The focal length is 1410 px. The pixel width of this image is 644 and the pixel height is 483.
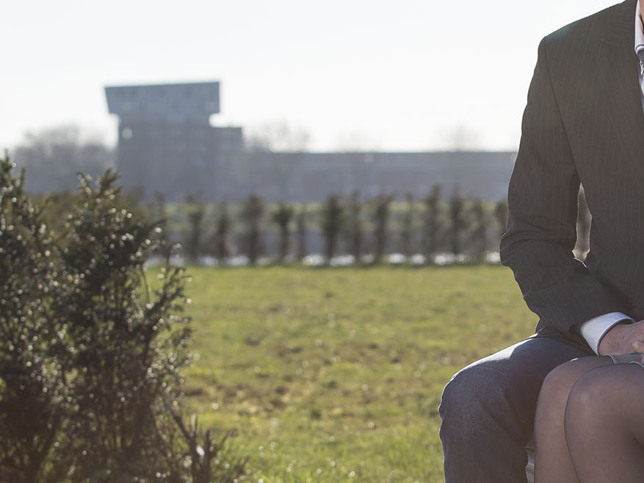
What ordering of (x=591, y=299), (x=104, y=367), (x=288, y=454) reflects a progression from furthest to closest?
(x=288, y=454)
(x=104, y=367)
(x=591, y=299)

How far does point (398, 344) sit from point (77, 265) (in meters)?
8.36

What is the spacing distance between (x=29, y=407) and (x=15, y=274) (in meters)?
0.52

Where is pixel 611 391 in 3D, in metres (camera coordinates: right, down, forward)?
(0.48, 0.25, 2.31)

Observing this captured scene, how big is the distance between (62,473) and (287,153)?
168 feet

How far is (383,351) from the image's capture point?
13102 millimetres

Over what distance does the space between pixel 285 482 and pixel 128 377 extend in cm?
86

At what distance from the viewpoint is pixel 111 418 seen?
542cm

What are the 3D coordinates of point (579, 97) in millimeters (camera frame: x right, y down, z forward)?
(551, -309, 3000)

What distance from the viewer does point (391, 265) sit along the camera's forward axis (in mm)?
29544

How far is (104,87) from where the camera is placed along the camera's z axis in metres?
74.8

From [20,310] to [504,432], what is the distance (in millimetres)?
3269

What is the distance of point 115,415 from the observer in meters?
5.42

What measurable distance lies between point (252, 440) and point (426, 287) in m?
14.7

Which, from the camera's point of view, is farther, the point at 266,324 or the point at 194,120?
the point at 194,120

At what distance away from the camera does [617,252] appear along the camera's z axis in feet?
9.67

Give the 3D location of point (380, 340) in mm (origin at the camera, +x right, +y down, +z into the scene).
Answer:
(586, 983, 14029)

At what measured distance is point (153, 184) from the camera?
225 feet

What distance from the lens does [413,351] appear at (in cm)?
1311

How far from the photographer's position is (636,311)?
290 cm

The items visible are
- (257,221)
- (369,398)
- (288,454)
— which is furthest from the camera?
(257,221)

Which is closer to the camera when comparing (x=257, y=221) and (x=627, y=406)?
(x=627, y=406)

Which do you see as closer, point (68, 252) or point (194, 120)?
point (68, 252)
